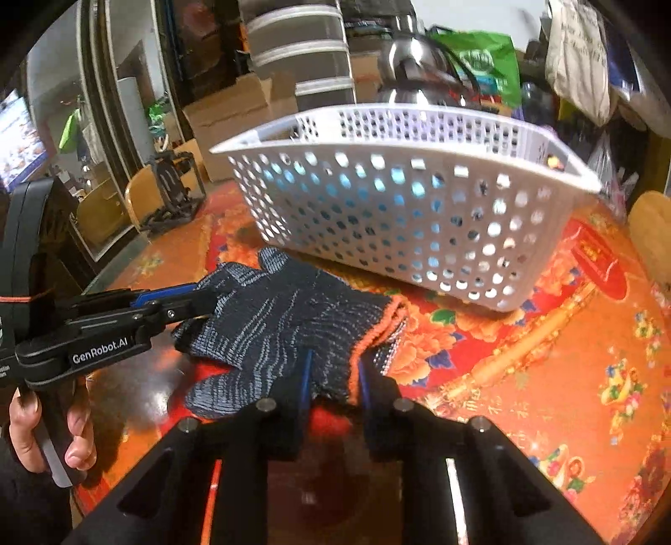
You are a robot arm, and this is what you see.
Between the point at (289,405) and the point at (210,177), the one that comes first in depth is the point at (289,405).
The glove @ (289,318) has a depth from the camera of 14.4 cm.
From the lens, the point at (312,449) is about 13.2 cm away.
